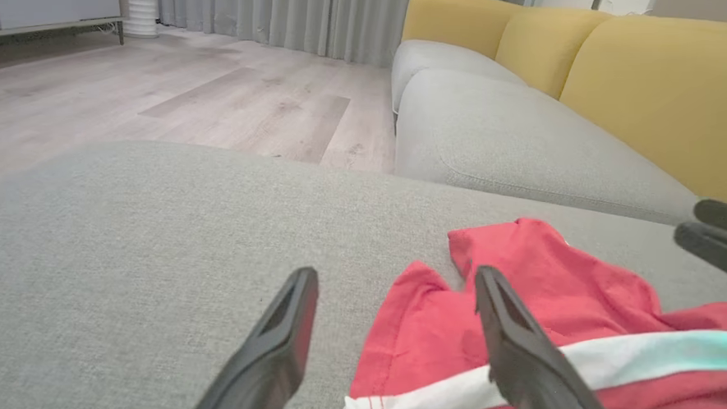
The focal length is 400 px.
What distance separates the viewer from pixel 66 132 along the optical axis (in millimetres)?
1385

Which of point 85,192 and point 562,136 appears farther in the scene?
point 562,136

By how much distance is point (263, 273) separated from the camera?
0.888 ft

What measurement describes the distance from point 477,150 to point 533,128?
0.23 metres

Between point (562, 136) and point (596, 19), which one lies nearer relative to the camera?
point (562, 136)

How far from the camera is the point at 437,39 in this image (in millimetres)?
2757

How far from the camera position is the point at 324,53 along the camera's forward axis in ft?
12.32

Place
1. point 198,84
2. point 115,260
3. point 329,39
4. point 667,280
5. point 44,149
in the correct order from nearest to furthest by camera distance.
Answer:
point 115,260 < point 667,280 < point 44,149 < point 198,84 < point 329,39

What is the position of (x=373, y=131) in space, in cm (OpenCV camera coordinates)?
(4.9, -33.4, 190.6)

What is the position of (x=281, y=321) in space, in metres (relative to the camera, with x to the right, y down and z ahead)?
(-0.018, 0.025, 0.086)

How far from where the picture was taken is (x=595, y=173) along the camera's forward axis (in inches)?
27.06

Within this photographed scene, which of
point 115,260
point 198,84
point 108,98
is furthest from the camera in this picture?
point 198,84

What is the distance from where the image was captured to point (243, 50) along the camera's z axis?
3.26 metres

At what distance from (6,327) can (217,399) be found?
22.4 cm

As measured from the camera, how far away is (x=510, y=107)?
40.24 inches

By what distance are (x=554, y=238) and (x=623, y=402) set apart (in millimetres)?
140

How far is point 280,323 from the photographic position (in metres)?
0.09

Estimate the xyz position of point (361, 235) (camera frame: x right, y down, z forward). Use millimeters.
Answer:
(-2, 25, 329)

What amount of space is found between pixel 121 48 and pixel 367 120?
170.9 cm

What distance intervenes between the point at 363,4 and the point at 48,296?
12.286ft

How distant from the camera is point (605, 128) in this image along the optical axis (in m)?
1.21

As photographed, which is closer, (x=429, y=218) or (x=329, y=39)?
(x=429, y=218)

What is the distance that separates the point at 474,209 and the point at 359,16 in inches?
140.23
